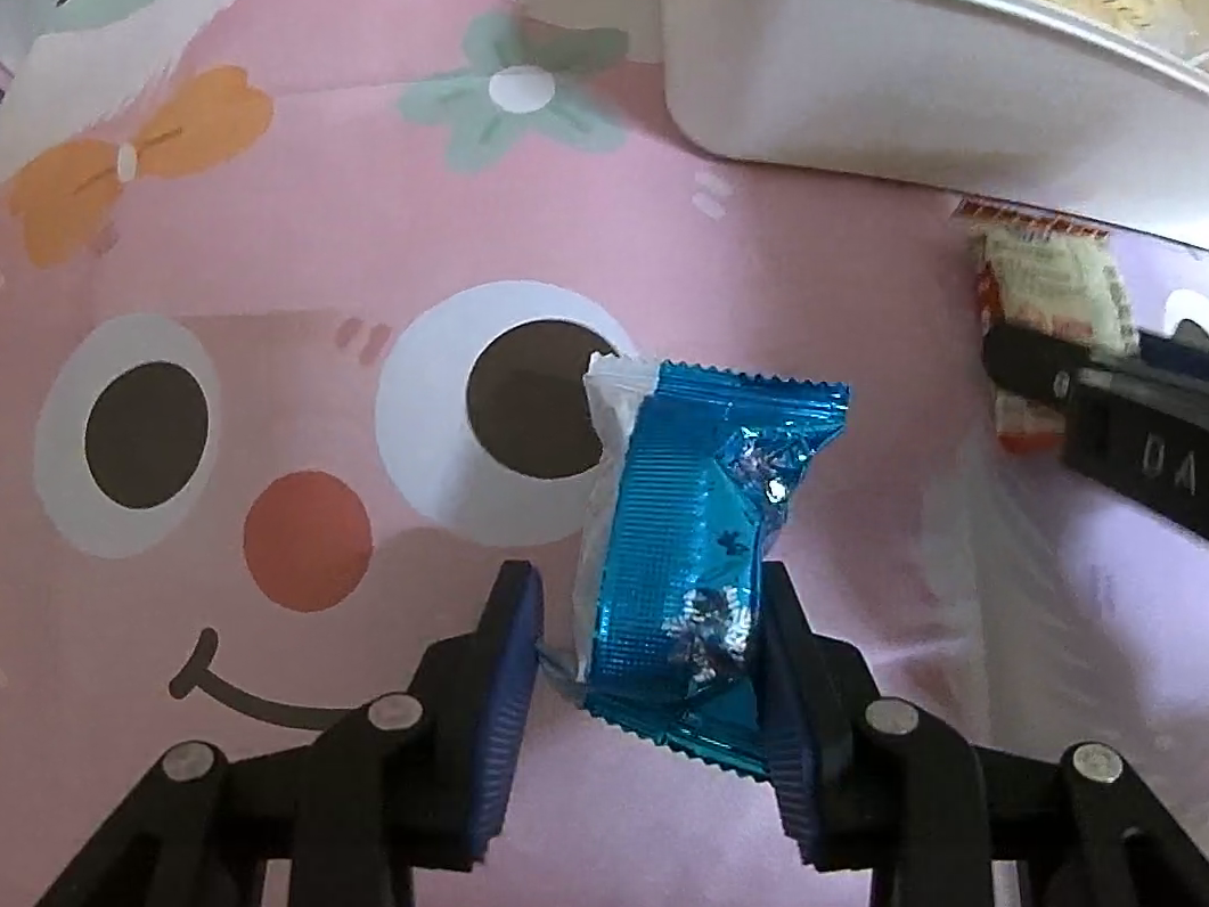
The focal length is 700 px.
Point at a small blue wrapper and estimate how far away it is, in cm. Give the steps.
Location: (715, 449)
Endpoints: (639, 733), (722, 370)
Apparent span = sqrt((722 - 639)^2 + (733 - 370)^2) = 372 px
Physical span: about 5.9 cm
Depth = focal length * physical span / apparent span = 700 * 5.9 / 372 = 11.1 cm
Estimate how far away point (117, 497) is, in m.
0.151
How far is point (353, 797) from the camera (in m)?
0.059
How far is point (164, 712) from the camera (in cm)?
13.6
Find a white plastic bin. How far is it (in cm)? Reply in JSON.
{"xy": [803, 52], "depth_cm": 15.2}
